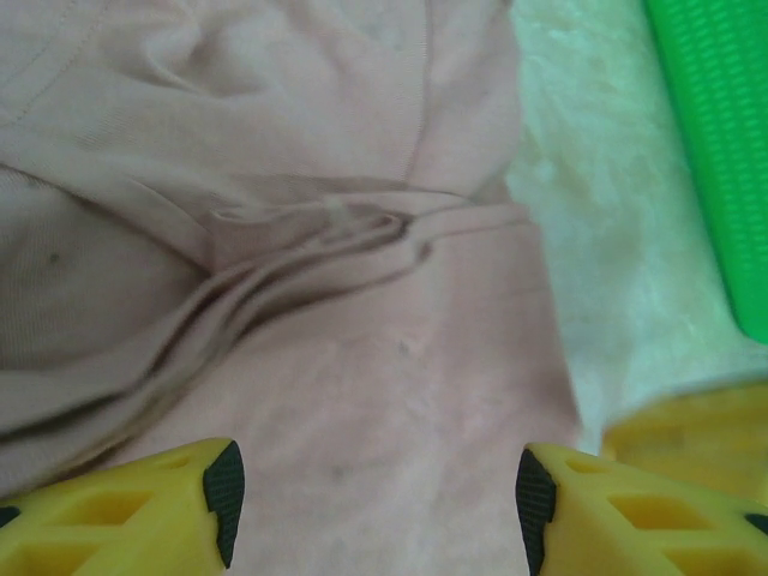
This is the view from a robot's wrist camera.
[request] If the gripper moves 50 cm in the direction it points, is it still short of the green basket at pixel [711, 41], or not? Yes or no?
[reply] No.
[request] How big a vertical shift, in the gripper's own frame, aims the gripper at the green basket, in centimeters?
[reply] up: 8.5
[request] Is the pink cloth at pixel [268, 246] on the gripper's line, within 2 cm? Yes or no?
[reply] No.
[request] I'd like the distance from the camera to the pink cloth. Report lengths in centimeters. Leave out the unit.
[reply] 14.2
[request] Checking alignment with the green basket: does the arm go left or right?
[reply] right
